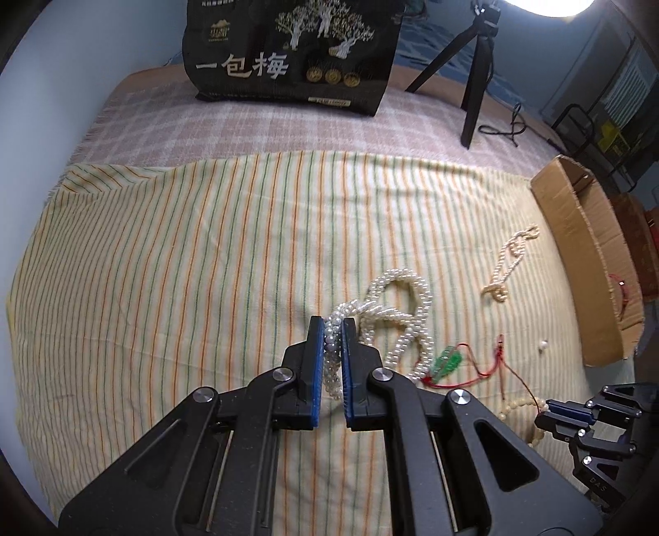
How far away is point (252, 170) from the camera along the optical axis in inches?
7.85

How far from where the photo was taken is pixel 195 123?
22.1 cm

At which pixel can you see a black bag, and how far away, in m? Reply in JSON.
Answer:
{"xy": [288, 54], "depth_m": 0.197}

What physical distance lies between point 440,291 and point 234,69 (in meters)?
0.300

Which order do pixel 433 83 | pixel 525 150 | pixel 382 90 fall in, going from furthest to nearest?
pixel 433 83 > pixel 525 150 > pixel 382 90

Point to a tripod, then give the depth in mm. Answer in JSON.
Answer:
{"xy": [474, 83], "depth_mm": 219}

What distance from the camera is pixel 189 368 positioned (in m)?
0.133

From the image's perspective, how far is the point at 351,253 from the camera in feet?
0.596

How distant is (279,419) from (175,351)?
0.372ft

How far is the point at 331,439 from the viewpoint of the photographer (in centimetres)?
12.9

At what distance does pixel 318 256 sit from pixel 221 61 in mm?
244

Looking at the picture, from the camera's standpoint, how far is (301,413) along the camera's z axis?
0.063 metres

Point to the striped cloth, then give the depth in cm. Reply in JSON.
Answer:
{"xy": [185, 289], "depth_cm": 15.3}

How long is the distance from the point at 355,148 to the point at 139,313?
0.763 ft

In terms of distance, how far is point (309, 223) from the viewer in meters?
0.186

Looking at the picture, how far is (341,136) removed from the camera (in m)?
0.233

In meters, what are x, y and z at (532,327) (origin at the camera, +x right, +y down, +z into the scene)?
(0.188, 0.062, 0.174)

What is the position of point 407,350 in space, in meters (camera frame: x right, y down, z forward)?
(0.052, 0.061, 0.158)

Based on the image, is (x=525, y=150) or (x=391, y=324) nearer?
(x=391, y=324)

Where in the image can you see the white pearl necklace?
(406, 313)

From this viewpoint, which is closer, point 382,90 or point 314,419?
point 314,419
